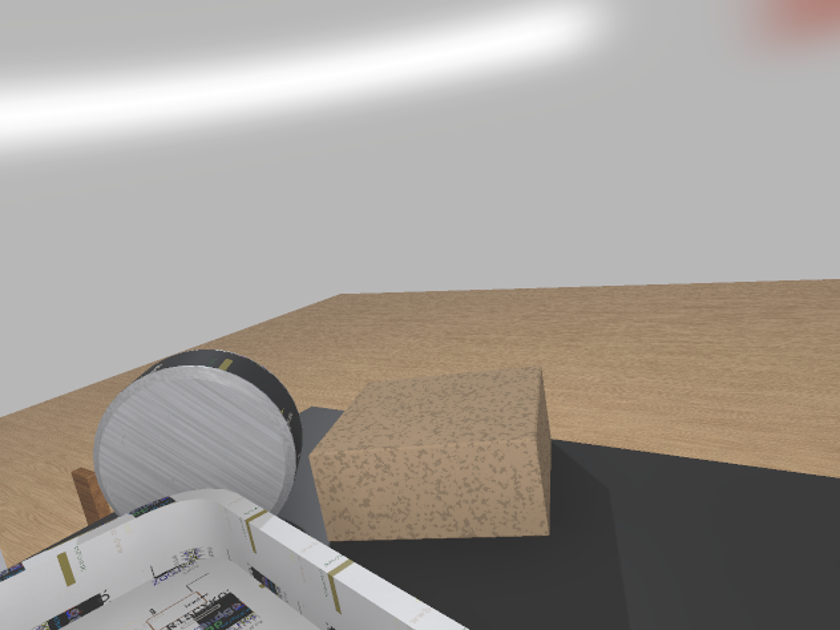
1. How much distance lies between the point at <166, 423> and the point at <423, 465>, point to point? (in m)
about 0.108 m
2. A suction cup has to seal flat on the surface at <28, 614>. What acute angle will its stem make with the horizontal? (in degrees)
about 0 degrees
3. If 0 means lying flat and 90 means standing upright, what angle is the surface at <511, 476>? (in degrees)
about 90 degrees
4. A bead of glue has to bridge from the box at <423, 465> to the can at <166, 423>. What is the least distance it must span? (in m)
about 0.011 m
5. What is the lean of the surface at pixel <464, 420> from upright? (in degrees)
about 90 degrees
